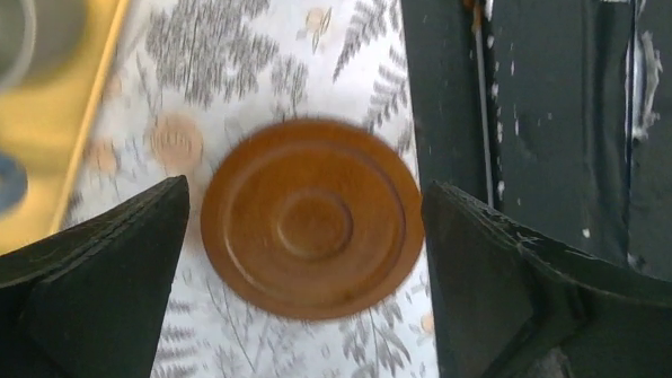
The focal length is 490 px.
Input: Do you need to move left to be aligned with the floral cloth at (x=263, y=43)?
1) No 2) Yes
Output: 2
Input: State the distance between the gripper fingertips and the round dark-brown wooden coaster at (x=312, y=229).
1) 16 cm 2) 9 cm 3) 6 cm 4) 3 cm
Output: 2
